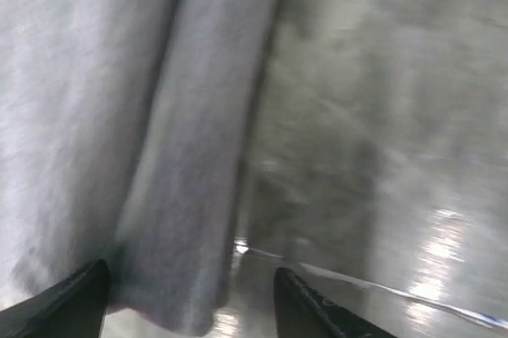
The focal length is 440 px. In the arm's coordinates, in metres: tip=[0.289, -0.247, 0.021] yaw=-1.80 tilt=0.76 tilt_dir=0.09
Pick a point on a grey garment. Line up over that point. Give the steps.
Grey garment: pixel (7, 77)
Going straight down, the gripper lands at: (194, 274)
Offset right in the picture ≈ -0.076 m
Offset up in the picture ≈ 0.069 m
Picture right, in the arm's axes = (cos(yaw), sin(yaw)) = (cos(-1.80), sin(-1.80)) = (-0.227, -0.974)
Picture up, in the arm's axes = (-sin(yaw), cos(yaw)) = (0.974, -0.227)
Move = offset right × picture right + offset up × picture up = -0.076 × (-0.227, -0.974) + 0.069 × (0.974, -0.227) = (0.084, 0.058) m
New position = tip + move = (0.289, -0.247) + (0.084, 0.058) = (0.373, -0.189) m
Distance to move = √(0.084² + 0.058²) = 0.102 m
Lined up to begin with (within 0.02 m)? 0.102 ≥ 0.02, so no
